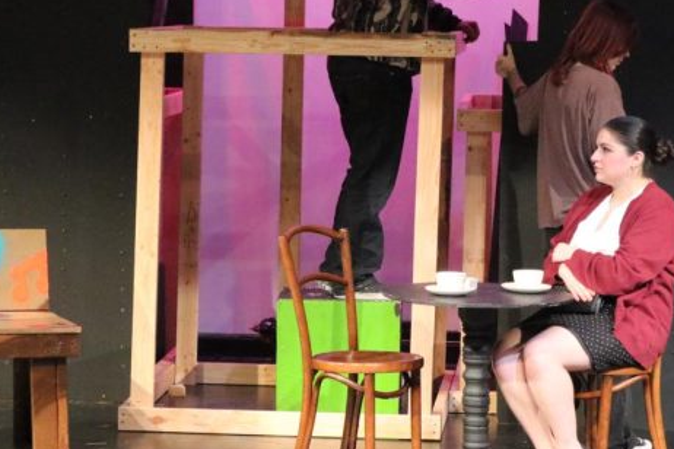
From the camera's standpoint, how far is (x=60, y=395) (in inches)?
416

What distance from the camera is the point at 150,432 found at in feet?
37.9

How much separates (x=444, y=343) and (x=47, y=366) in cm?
255

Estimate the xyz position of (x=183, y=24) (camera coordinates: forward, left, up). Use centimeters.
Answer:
(1382, 66, 86)

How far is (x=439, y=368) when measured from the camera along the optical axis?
1254 cm

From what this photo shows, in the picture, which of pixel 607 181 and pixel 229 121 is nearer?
pixel 607 181

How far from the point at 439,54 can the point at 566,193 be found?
72cm

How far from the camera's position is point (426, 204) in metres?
11.3

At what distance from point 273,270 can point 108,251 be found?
1.71 meters

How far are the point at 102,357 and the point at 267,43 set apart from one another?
1.92 meters

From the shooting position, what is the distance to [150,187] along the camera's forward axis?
37.6 feet

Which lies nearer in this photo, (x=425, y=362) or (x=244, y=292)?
(x=425, y=362)

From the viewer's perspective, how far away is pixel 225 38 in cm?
1120

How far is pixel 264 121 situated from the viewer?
14.1 m

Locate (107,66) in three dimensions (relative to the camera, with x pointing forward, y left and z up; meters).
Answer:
(12.37, 0.88, 0.61)

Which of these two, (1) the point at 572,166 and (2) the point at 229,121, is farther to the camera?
(2) the point at 229,121

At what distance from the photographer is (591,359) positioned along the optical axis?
31.7 ft

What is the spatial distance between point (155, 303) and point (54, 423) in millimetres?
957

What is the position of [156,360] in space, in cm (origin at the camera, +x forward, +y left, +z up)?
(1269, 71, -54)

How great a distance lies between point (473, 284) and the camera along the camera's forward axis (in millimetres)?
9470

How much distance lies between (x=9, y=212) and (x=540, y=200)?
2.21 m
